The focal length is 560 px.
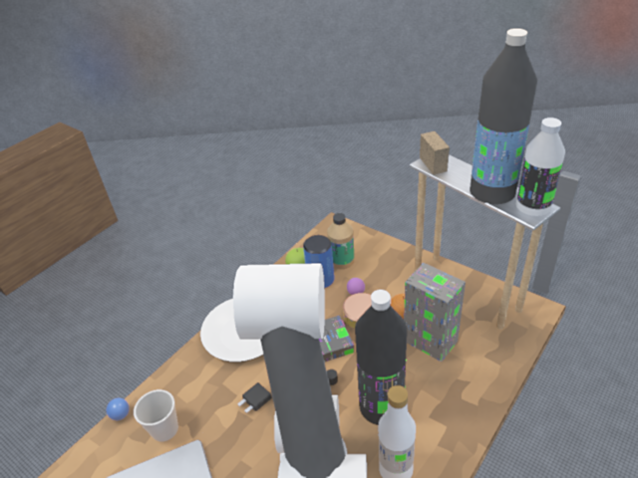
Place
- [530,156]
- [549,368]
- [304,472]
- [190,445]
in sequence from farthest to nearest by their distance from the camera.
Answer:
1. [549,368]
2. [190,445]
3. [530,156]
4. [304,472]

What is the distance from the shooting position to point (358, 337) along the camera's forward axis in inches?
36.70

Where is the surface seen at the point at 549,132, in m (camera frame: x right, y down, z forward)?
(0.384, -0.177, 0.932)

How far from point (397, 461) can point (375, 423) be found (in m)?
0.14

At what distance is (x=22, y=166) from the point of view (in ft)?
8.32

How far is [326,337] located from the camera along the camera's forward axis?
3.939 ft

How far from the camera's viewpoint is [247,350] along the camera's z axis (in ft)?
4.00

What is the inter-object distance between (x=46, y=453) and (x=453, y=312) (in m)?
1.71

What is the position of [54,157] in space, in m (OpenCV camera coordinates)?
(-1.250, -0.384, 2.646)

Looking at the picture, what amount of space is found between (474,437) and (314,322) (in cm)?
55.7

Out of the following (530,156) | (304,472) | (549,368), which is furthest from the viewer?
(549,368)

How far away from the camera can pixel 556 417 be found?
78.76 inches

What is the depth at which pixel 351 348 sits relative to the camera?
1184mm

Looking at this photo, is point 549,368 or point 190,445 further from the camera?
point 549,368

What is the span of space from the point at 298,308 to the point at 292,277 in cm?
3.8

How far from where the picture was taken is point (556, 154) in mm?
945

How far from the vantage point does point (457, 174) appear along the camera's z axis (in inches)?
44.96

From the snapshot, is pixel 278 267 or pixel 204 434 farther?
pixel 204 434

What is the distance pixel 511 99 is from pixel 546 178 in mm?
157

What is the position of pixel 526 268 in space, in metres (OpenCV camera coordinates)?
(0.430, 0.061, 1.158)

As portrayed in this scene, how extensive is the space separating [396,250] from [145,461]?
2.482ft

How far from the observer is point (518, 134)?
96.5cm

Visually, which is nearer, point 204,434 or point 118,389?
point 204,434
